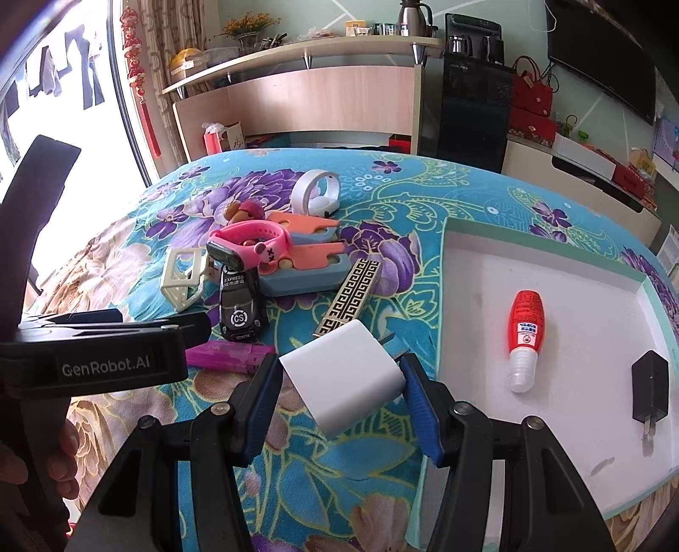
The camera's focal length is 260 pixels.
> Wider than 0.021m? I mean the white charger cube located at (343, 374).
yes
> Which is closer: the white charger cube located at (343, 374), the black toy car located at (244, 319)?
the white charger cube
